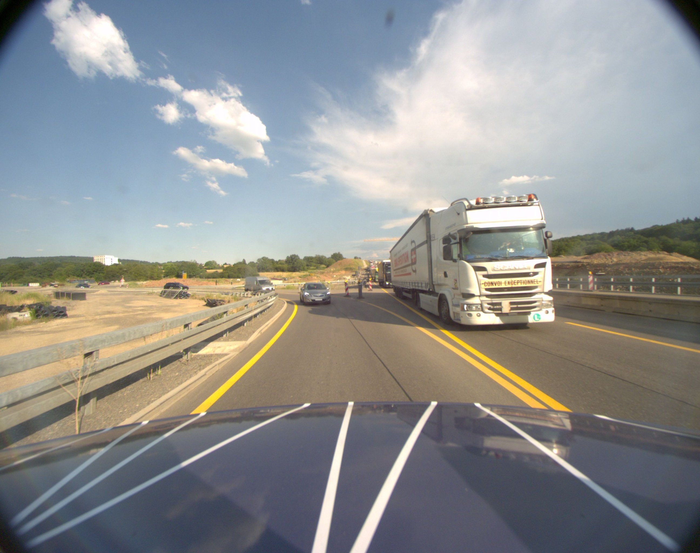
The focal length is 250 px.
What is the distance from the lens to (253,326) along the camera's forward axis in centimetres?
927

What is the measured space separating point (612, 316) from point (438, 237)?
22.3 feet

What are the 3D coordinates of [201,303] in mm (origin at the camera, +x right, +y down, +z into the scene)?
(-18886, 3047, 30877)

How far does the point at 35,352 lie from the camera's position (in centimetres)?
919

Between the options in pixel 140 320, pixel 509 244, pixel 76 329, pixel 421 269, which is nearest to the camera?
pixel 509 244

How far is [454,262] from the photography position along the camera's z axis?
304 inches

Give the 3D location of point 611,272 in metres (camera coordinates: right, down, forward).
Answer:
(27.52, -0.75, 26.03)

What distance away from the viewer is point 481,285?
6.58 meters

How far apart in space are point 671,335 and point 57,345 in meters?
20.4

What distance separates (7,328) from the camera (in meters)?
16.3

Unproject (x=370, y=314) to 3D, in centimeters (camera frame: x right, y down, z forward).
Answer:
(86, 162, 1118)

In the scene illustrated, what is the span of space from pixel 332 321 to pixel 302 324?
1.21 metres

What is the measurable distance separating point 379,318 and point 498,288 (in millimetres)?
4724

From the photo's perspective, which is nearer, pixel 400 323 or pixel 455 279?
pixel 455 279

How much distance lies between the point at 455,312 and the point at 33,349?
15861mm

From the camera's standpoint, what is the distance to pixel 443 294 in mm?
7802

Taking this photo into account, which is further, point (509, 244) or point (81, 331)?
point (81, 331)

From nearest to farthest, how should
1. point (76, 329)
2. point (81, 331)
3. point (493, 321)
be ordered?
1. point (493, 321)
2. point (81, 331)
3. point (76, 329)

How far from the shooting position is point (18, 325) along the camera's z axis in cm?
1845

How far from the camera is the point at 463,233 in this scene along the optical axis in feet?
21.9

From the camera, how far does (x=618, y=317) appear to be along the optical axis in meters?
8.38

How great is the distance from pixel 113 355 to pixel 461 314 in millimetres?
7109

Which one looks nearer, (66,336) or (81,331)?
(66,336)
